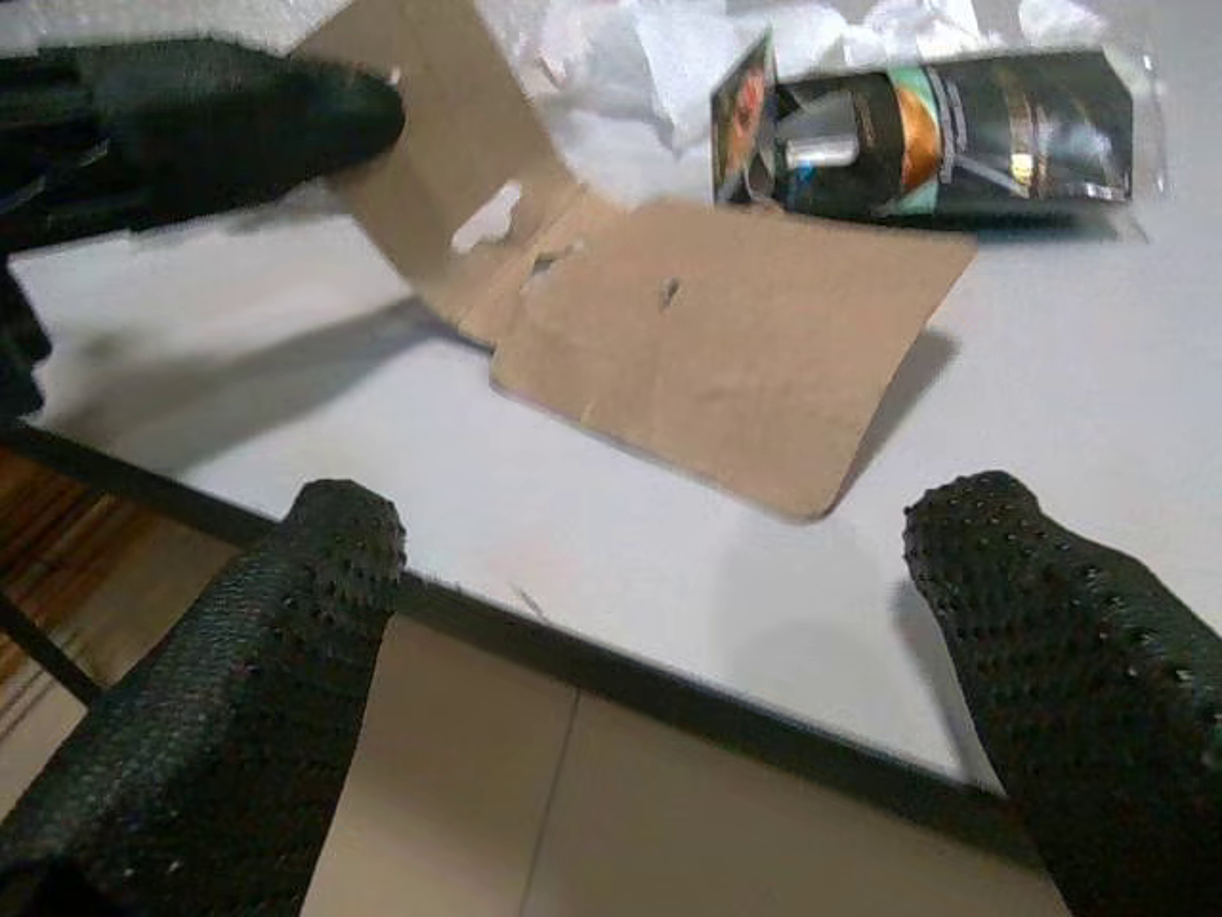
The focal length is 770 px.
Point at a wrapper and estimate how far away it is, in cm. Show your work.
Position in the image: (938, 125)
Endpoints: (710, 126), (1133, 140)
Size in the image = √((1133 - 710)² + (140 - 126)²) = 423 px
Physical size ≈ 9.9 cm
Depth = focal length · physical size / size in the image = 770 · 9.9 / 423 = 18.0 cm
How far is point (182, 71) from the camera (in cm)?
12.2
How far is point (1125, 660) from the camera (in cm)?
6.3
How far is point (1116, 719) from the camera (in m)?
0.063
